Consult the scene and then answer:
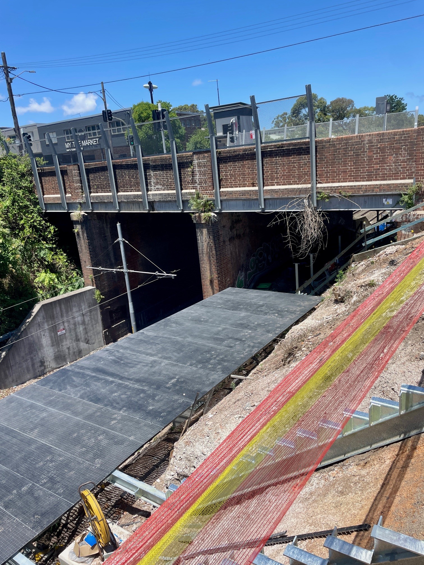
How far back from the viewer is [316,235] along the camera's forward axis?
12195 millimetres

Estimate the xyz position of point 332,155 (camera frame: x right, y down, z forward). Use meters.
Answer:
(3.41, -3.59, 11.54)

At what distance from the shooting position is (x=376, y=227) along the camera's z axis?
20922 mm

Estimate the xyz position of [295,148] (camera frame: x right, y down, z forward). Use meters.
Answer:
(2.46, -3.97, 12.03)

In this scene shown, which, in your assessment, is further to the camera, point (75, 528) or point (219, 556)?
point (75, 528)

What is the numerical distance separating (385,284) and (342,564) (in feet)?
8.57

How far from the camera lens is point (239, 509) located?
8.16 feet

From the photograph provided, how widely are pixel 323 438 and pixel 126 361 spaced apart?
7093mm

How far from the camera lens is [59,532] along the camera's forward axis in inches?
274

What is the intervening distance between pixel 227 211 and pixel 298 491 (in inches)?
470

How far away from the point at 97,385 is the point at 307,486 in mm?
4947

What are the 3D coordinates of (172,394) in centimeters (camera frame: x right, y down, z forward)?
(-76, 215, 781)

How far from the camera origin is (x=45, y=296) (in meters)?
18.5

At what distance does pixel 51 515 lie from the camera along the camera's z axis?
5.28 metres

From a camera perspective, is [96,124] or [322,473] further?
[96,124]

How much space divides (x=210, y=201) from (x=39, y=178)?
10.2 metres

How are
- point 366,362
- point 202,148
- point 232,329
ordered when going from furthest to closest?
point 202,148 → point 232,329 → point 366,362

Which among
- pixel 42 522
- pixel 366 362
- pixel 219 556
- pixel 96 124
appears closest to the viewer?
pixel 219 556

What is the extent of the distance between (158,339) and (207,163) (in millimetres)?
6449

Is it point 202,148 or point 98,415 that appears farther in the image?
point 202,148

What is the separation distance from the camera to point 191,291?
2417 centimetres

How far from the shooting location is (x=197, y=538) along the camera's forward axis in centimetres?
223

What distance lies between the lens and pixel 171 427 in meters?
9.05
